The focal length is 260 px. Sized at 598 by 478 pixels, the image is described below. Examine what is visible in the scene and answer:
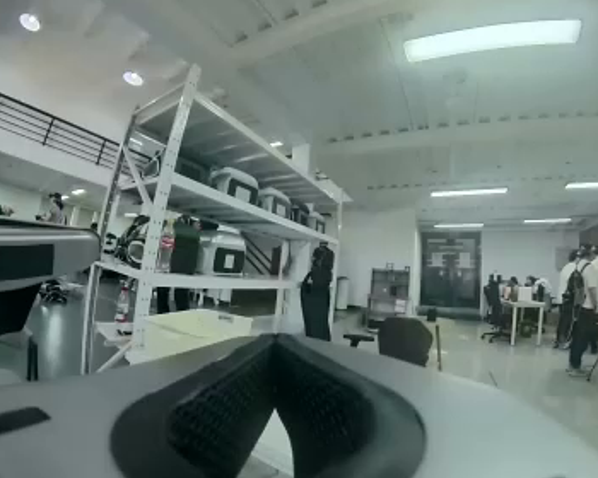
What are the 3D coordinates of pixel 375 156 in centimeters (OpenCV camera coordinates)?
(115.6, -122.4, 368.6)

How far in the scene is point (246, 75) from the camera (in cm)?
201.4

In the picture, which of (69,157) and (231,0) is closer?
(231,0)

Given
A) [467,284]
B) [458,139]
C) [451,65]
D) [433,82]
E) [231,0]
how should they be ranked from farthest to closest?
[467,284] → [458,139] → [433,82] → [451,65] → [231,0]

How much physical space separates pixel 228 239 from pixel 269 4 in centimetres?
168.3

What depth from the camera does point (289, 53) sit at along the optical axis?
6.167ft

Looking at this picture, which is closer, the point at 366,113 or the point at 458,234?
the point at 366,113

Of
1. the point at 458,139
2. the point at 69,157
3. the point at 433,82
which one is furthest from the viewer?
the point at 69,157

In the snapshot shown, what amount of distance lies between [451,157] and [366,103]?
1.716 metres

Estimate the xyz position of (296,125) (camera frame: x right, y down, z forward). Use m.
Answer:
(-0.020, -1.374, 2.940)

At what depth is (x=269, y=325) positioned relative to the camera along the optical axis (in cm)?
218.1

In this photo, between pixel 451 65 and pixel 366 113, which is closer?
pixel 451 65

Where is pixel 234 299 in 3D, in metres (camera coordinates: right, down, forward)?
(-1.256, 1.219, 5.005)

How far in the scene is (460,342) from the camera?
420.7 cm

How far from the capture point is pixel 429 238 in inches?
225.41

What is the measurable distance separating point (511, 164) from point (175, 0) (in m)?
4.667

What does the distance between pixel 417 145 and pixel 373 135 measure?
57.9cm

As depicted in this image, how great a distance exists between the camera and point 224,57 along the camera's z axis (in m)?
1.761

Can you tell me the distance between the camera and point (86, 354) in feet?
3.539

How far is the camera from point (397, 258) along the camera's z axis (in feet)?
18.013

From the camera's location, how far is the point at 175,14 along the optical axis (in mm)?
1317

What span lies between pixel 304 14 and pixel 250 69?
79.2 cm

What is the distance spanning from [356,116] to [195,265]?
2484 millimetres
